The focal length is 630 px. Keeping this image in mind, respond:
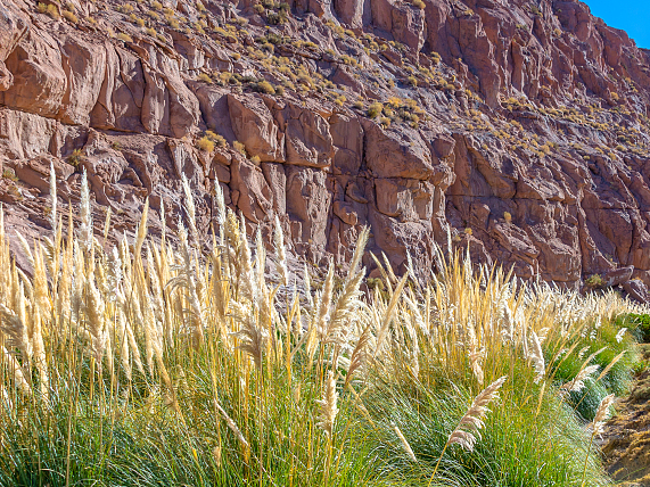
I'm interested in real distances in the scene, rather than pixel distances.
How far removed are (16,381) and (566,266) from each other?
3439 centimetres

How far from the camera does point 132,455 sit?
2574 millimetres

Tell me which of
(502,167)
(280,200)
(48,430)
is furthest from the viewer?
(502,167)

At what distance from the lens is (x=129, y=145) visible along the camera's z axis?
24.0 metres

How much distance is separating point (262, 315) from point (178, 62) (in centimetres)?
2636

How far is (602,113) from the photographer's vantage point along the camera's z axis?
155ft

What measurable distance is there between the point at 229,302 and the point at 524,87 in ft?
149

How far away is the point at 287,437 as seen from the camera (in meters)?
2.51

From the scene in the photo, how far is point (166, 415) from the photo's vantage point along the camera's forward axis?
2.80 m

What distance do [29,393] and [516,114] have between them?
4135cm

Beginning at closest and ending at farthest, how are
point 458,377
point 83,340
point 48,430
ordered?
point 48,430, point 83,340, point 458,377

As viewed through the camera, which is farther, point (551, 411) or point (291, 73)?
point (291, 73)

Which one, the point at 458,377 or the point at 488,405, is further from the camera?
the point at 458,377

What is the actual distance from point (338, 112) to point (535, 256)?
12.9 m

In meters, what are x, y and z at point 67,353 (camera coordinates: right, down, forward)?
(-1.12, 0.50, 3.05)

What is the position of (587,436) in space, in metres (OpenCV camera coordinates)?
(1.63, 1.19, 3.64)

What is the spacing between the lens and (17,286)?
2.73 metres

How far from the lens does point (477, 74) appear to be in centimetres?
4128

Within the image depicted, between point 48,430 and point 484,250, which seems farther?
point 484,250

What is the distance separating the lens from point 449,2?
4401 centimetres

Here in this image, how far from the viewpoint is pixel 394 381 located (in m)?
4.35

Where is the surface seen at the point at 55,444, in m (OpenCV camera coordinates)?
(-1.01, 0.78, 2.61)

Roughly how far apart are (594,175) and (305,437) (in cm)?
3985
